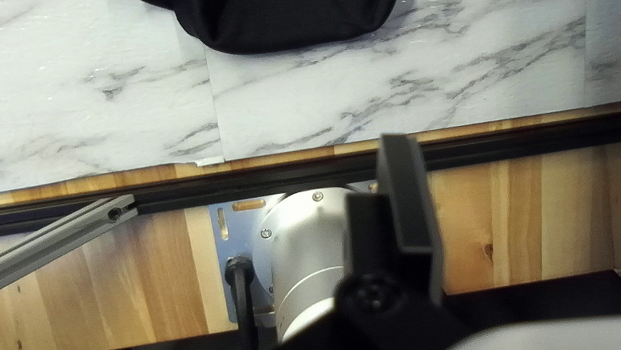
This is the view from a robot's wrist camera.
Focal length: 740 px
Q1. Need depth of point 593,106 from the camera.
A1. 24.4 inches

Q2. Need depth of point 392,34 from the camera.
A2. 22.8 inches

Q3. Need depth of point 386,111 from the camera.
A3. 23.9 inches

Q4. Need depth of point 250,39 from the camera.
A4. 21.5 inches

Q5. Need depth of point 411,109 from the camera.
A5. 23.9 inches

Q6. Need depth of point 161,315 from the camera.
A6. 26.6 inches

